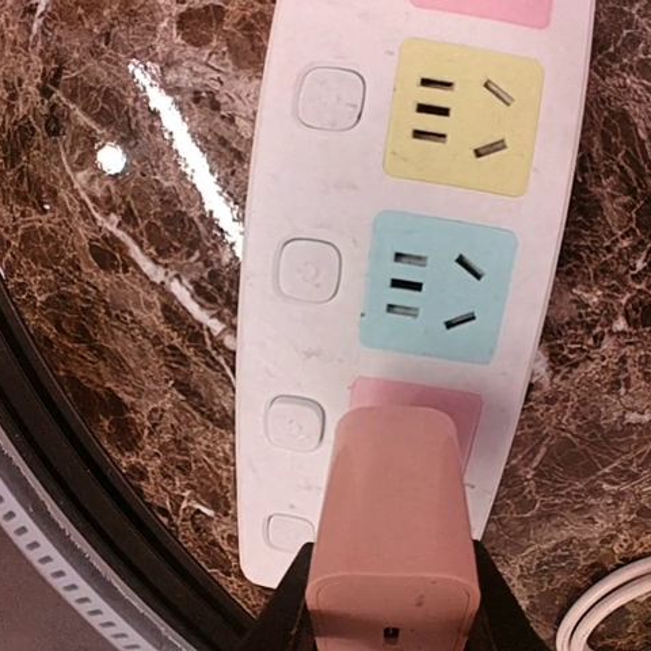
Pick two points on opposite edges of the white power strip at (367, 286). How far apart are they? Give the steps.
Actual span ≈ 7.6 cm
Opposite edges: (241, 273), (546, 305)
Apparent span = √((546 − 241)² + (305 − 273)²) = 307 px
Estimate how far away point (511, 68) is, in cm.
9.4
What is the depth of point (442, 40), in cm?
9.3
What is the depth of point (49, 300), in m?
0.15
